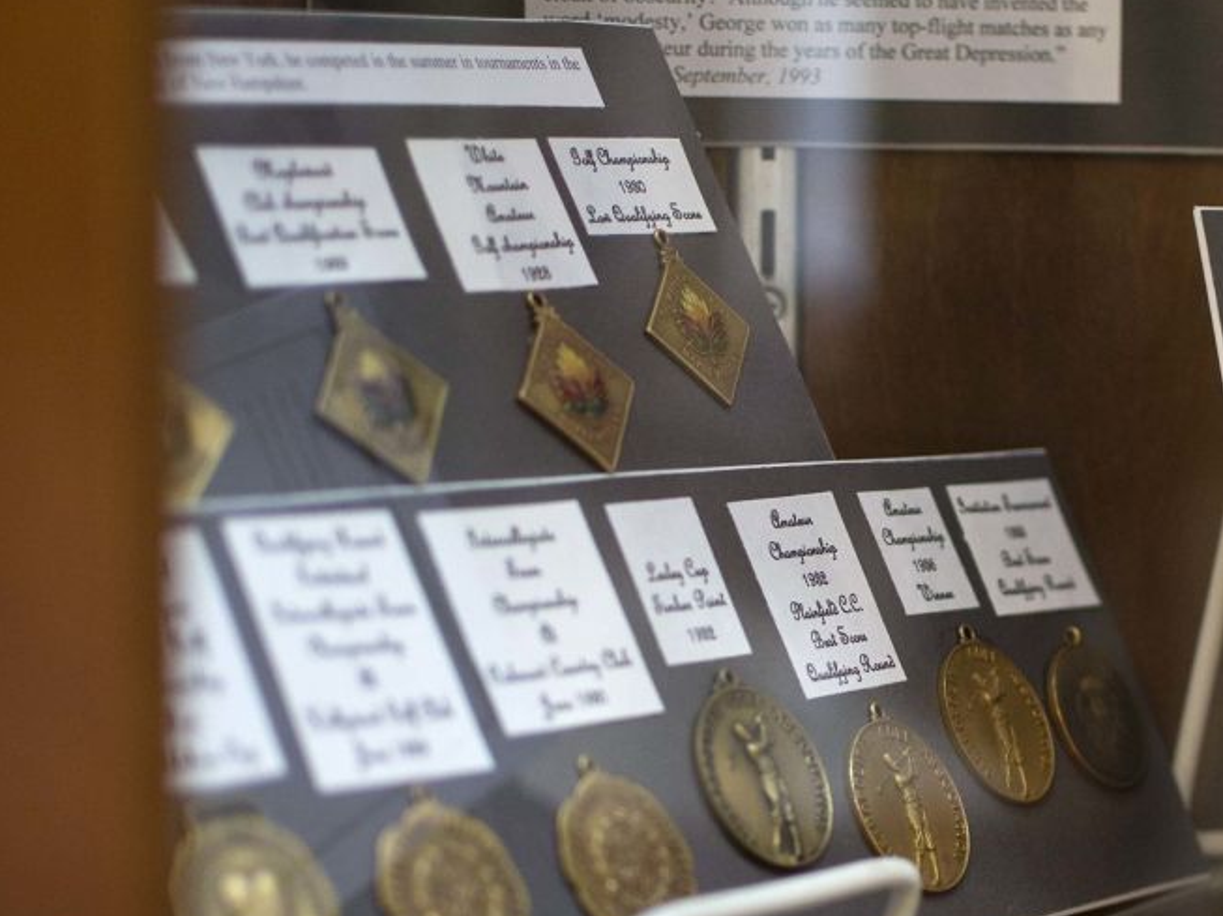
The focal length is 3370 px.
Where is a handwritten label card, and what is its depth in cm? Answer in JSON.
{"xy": [354, 649], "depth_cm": 64.2}
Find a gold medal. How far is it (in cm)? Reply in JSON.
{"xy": [255, 915], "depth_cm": 60.0}
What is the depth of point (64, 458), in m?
0.542
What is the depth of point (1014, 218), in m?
0.989
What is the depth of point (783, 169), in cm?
95.2
